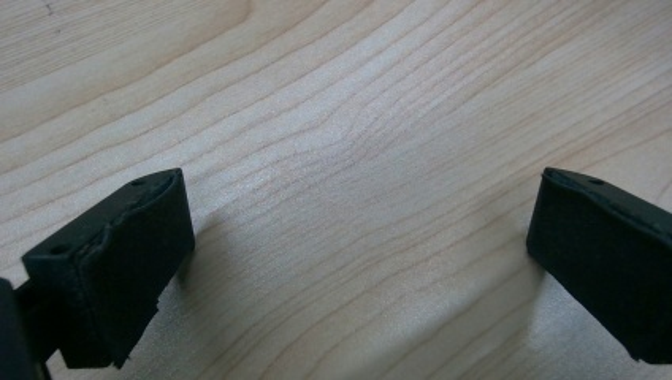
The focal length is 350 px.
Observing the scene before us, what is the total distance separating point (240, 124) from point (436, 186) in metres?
0.064

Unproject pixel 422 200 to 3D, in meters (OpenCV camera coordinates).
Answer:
(0.025, 0.003, 0.101)

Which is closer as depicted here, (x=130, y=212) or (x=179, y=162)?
(x=130, y=212)

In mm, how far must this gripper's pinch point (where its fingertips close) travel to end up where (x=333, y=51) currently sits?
53

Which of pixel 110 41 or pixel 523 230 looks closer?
pixel 523 230

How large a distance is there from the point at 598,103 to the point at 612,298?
8.0 cm

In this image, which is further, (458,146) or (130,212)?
(458,146)

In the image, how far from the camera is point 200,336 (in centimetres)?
8.6

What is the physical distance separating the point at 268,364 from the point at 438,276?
0.049 meters

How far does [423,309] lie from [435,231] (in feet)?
0.071

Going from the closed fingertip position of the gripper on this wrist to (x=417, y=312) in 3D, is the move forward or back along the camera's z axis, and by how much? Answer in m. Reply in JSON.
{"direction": "back", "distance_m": 0.022}

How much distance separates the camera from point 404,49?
0.122m

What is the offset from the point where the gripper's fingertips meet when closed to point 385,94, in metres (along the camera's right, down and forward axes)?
(0.007, -0.034, 0.003)

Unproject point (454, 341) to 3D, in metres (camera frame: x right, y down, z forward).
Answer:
(0.030, 0.038, 0.087)

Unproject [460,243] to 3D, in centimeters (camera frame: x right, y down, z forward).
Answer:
(3.5, 1.5, 9.6)

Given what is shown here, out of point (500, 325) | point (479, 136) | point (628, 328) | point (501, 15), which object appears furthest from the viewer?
point (501, 15)

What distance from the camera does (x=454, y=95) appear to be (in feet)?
0.378

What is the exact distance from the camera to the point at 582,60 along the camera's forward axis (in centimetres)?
12.2

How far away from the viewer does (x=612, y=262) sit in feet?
0.209

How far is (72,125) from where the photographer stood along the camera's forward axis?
10.8 cm

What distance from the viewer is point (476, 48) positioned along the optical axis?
0.123 meters

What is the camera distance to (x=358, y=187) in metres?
0.102

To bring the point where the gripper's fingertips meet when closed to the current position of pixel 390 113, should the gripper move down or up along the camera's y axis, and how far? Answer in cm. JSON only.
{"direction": "up", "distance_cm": 2.7}

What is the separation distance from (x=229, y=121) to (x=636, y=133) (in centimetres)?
13.2

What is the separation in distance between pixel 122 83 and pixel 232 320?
8.7 cm

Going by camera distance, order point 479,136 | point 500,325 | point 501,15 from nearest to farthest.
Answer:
point 500,325, point 479,136, point 501,15

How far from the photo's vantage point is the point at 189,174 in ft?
0.337
